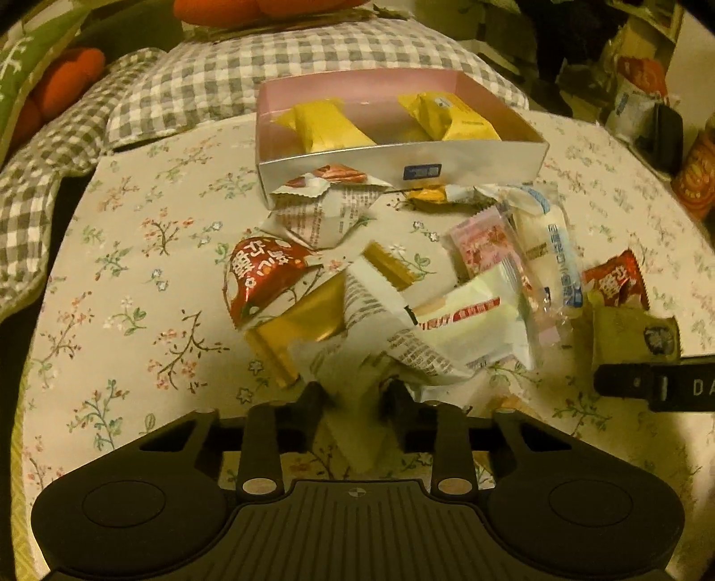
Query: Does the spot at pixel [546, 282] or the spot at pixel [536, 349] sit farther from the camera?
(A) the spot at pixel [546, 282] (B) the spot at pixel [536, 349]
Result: (A) the spot at pixel [546, 282]
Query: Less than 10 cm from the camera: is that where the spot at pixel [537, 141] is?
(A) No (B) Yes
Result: (A) No
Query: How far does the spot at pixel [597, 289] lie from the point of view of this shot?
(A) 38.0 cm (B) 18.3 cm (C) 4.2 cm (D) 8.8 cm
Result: (B) 18.3 cm
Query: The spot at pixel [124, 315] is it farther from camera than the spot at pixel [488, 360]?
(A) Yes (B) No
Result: (A) Yes
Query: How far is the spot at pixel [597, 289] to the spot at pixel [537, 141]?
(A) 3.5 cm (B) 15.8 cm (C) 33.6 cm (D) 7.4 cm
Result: (B) 15.8 cm
